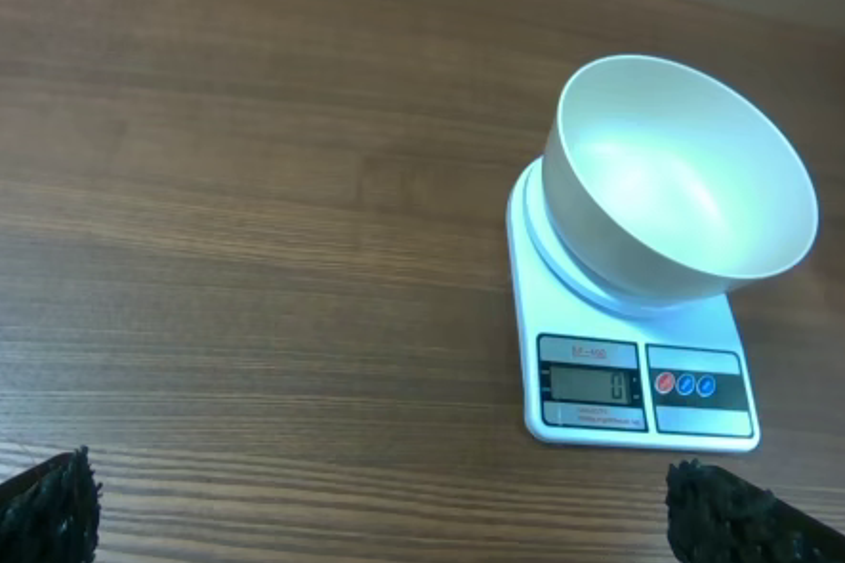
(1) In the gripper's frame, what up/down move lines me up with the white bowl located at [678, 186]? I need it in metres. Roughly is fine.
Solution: Down 0.06 m.
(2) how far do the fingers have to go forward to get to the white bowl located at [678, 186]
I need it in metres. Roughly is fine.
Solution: 0.34 m.
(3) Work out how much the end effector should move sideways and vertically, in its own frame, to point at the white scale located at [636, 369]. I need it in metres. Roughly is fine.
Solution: Right 0.15 m, down 0.15 m.
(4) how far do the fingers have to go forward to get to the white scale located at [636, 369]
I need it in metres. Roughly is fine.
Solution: 0.24 m.
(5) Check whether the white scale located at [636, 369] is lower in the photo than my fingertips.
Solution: No.
